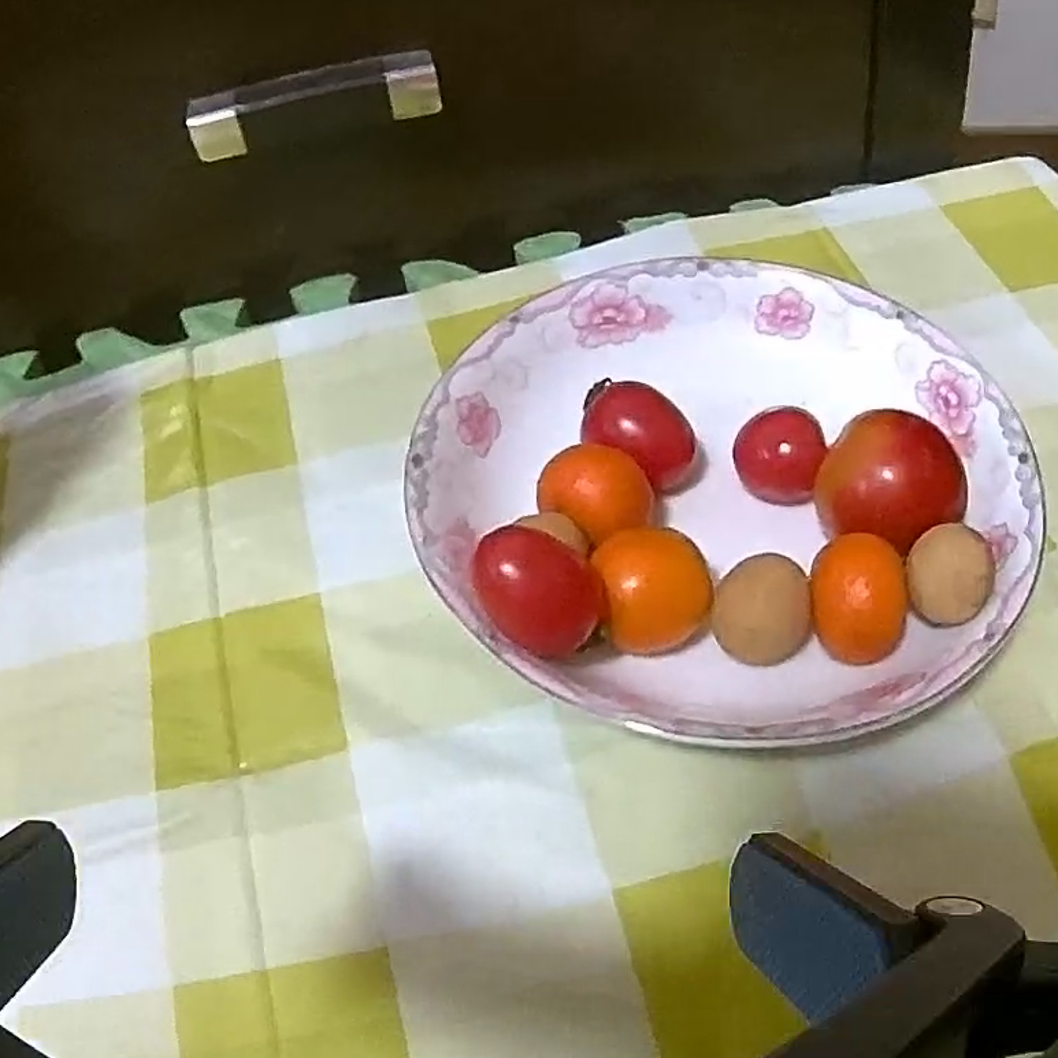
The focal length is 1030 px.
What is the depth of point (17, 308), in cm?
39.5
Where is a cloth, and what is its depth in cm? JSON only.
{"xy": [370, 882], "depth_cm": 25.3}
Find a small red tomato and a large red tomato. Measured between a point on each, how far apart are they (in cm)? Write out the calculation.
Small red tomato: pixel (537, 591), depth ≈ 24.2 cm
Large red tomato: pixel (894, 475), depth ≈ 24.9 cm
Offset in the image plane ≈ 10.3 cm
Depth offset = 24.9 − 24.2 = 0.7 cm
Straight-line distance = √(offset in the image plane² + depth offset²) = √(10.3² + 0.7²) = 10.3 cm
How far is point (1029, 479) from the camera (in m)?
0.249
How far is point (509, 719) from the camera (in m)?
0.276
